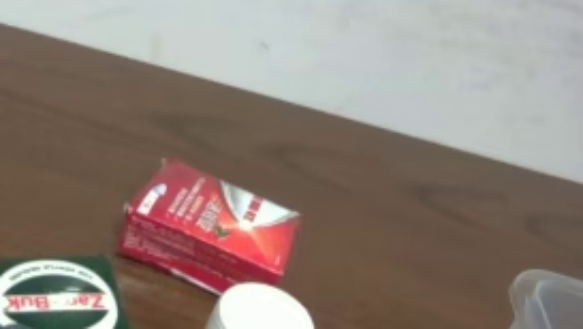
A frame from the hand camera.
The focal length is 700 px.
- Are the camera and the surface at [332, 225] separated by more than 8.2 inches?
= Yep
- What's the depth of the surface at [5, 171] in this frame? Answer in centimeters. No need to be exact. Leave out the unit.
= 40
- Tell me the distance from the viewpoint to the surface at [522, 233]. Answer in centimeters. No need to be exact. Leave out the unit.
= 55
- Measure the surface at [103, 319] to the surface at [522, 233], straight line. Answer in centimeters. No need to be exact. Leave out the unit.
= 36
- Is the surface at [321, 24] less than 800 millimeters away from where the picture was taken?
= Yep
